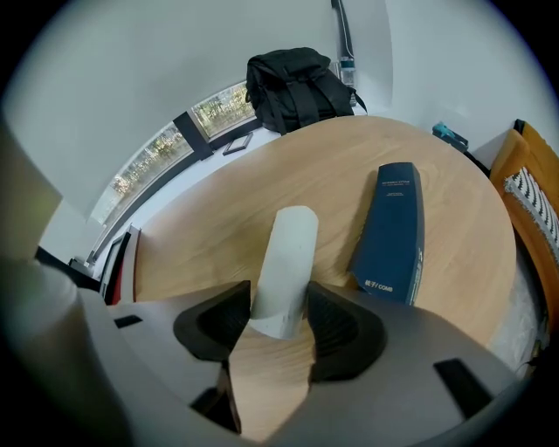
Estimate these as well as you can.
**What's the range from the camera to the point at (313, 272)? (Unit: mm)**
117 mm

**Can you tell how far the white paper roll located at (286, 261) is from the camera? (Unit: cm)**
9.9 cm

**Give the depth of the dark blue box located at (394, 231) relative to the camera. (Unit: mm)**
83 mm

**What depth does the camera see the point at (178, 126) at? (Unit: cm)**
39.5 cm

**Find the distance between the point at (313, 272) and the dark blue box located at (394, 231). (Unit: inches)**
3.0 in

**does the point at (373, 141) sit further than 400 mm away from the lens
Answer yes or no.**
no

